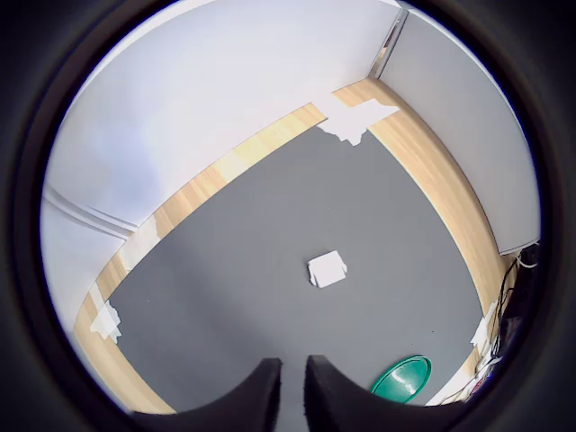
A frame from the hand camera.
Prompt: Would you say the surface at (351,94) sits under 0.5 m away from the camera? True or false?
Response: true

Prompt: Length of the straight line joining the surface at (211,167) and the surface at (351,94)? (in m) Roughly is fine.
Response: 0.19

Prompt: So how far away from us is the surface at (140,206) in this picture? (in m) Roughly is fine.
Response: 0.19

